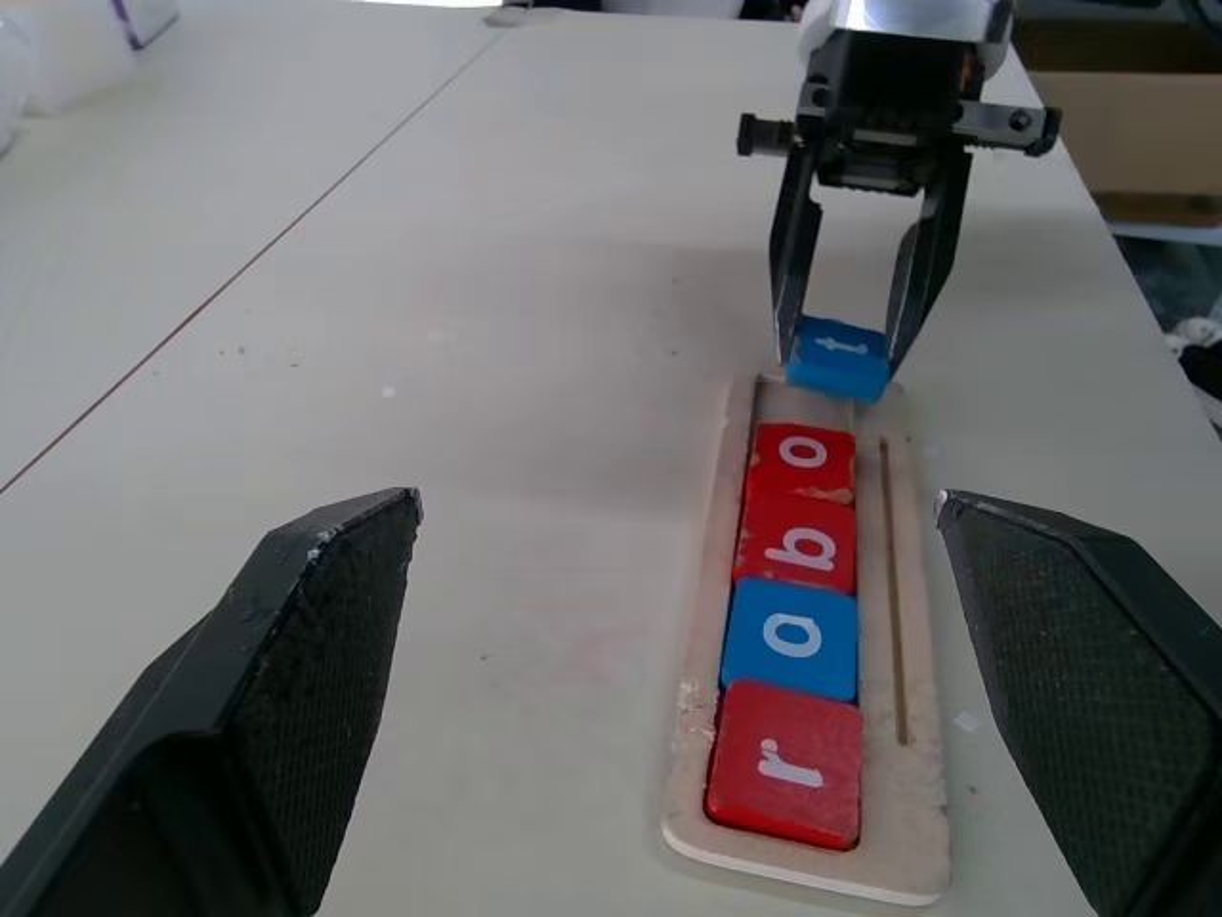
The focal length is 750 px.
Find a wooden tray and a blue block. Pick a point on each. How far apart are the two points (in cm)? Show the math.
Wooden tray: at (898, 864), depth ~ 15.1 cm
Blue block: at (791, 639), depth ~ 18.4 cm
Offset across the image ~ 4.1 cm
Depth offset = 18.4 - 15.1 = 3.3 cm
Straight-line distance = sqrt(offset across the image**2 + depth offset**2) = sqrt(4.1**2 + 3.3**2) = 5.3 cm
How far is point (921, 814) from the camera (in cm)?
15.8
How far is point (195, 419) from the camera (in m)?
0.26
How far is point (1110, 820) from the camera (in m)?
0.07
